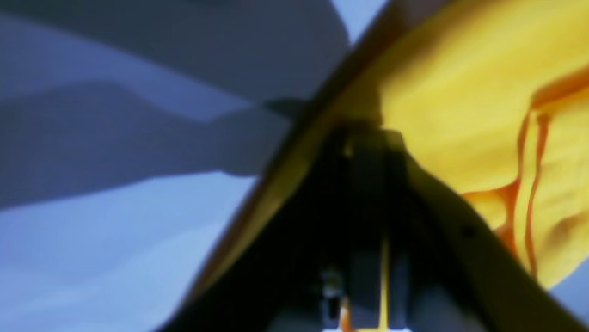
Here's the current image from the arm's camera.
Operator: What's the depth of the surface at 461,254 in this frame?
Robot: 2.9 inches
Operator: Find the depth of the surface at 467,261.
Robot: 2.8 inches
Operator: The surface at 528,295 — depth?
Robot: 2.5 inches
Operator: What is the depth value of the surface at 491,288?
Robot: 2.6 inches
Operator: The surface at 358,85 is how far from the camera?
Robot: 4.8 inches
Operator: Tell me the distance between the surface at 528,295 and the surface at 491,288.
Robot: 0.2 inches
